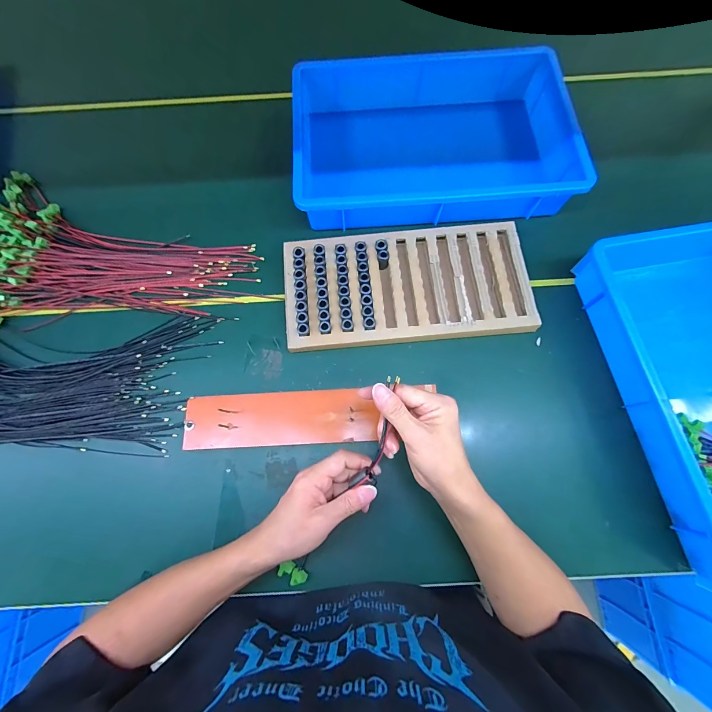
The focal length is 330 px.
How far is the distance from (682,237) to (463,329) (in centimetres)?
31.2

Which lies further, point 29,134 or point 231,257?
point 29,134

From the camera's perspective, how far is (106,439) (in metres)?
0.440

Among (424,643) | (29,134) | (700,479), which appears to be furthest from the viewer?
(29,134)

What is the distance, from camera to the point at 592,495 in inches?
16.49

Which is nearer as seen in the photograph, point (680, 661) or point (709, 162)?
point (709, 162)

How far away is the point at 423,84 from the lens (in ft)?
1.884

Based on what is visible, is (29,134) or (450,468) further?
(29,134)

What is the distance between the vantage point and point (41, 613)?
0.793 metres

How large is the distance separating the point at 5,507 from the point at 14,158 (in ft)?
1.981

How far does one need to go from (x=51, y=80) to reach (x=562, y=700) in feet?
4.114

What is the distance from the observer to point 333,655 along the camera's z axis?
0.928ft

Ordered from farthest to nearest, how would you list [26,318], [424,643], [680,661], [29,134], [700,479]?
[680,661], [29,134], [26,318], [700,479], [424,643]

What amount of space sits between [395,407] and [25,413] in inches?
19.88

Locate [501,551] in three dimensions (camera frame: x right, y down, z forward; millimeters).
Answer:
(144, 193, 323)

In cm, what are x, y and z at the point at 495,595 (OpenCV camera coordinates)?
(14.7, 25.1, 34.2)

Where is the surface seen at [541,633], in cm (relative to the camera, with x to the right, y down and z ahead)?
(18.2, 27.2, 31.9)

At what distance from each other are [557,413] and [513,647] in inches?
10.71

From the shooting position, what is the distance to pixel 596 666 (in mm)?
295

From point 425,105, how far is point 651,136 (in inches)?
15.91

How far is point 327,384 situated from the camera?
18.44 inches

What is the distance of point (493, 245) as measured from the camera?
1.626 feet

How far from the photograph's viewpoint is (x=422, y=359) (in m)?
0.471
